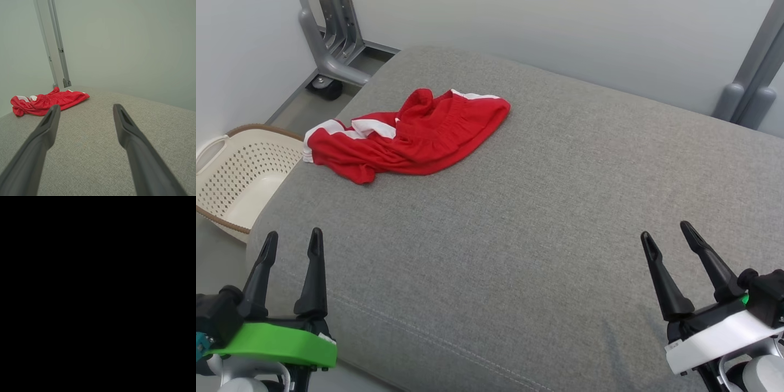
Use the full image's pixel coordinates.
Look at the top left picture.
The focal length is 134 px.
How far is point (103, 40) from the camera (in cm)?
73.5
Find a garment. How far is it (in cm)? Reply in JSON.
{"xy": [46, 103], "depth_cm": 42.5}
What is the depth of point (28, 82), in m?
0.87
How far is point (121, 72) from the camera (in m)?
0.74
